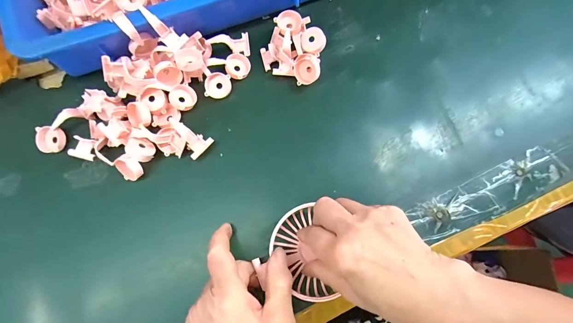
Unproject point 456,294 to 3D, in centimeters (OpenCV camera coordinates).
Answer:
(12.3, 9.6, 22.2)

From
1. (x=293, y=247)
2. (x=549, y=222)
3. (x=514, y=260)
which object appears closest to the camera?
(x=293, y=247)

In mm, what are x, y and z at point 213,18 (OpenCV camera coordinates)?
(-88, -171, 370)

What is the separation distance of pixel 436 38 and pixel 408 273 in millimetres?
288

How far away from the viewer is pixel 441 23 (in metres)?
0.38

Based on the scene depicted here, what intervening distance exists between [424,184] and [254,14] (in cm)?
28.6

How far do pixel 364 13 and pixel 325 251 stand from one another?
0.30 meters

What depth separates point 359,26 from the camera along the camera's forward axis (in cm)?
38.4

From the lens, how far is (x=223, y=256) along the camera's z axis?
0.865ft

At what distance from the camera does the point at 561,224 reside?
713mm

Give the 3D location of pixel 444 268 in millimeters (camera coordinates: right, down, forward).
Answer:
(119, 81, 232)

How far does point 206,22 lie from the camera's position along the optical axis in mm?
369

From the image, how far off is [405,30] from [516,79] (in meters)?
0.15

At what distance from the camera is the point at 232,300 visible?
23.6 cm

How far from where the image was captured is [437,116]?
0.35 meters

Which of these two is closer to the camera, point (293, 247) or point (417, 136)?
point (293, 247)

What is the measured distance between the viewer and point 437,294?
222 millimetres

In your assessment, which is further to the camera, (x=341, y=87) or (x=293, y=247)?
(x=341, y=87)

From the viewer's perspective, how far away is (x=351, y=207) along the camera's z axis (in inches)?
10.57

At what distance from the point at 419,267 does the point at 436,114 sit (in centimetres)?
19.6

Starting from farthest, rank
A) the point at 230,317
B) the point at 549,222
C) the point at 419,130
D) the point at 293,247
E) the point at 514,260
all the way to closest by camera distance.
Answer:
the point at 514,260 > the point at 549,222 > the point at 419,130 > the point at 293,247 > the point at 230,317

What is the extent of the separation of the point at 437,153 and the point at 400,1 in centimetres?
20.1

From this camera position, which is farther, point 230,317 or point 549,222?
point 549,222
